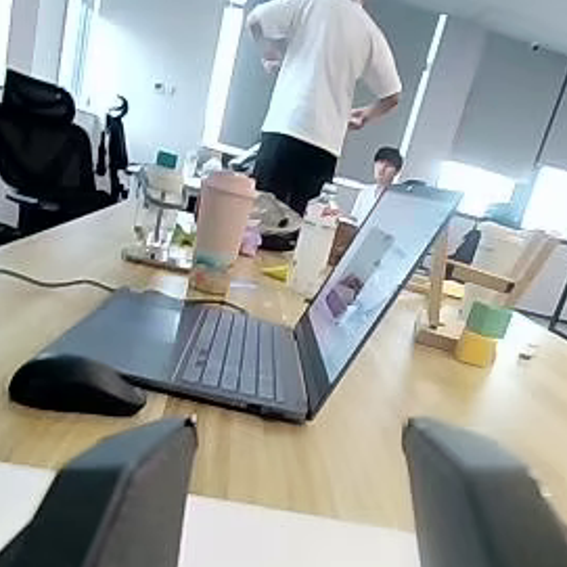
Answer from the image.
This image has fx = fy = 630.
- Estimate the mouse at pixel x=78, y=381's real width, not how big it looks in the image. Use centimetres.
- approximately 4.1 cm
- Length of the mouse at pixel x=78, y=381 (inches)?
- approximately 3.6 in
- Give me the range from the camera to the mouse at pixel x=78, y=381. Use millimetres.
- approximately 441 mm
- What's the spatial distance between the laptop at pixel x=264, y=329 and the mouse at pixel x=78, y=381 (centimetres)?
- approximately 34.1 cm
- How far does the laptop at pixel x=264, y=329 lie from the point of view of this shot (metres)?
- approximately 0.754 m
